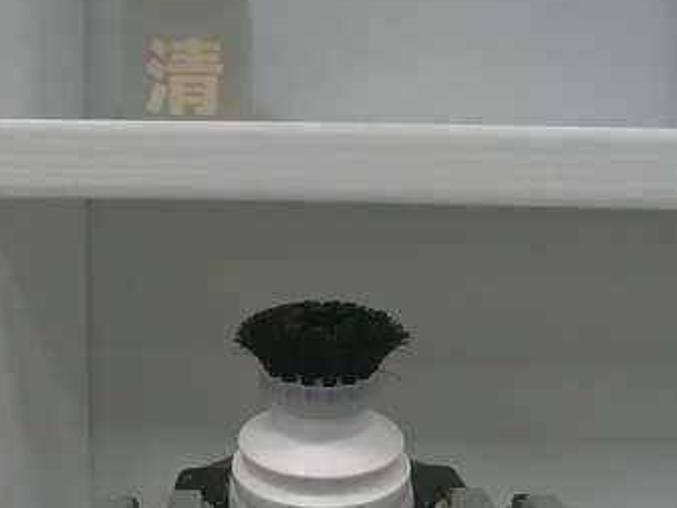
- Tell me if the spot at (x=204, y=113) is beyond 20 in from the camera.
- No.
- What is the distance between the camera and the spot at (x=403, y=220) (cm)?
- 27 cm.
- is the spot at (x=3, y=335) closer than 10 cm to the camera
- No.
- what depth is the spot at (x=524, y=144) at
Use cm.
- 18 cm.
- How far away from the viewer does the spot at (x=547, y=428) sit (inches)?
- 11 in.
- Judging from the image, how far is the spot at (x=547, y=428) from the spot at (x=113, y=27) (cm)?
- 20 cm.
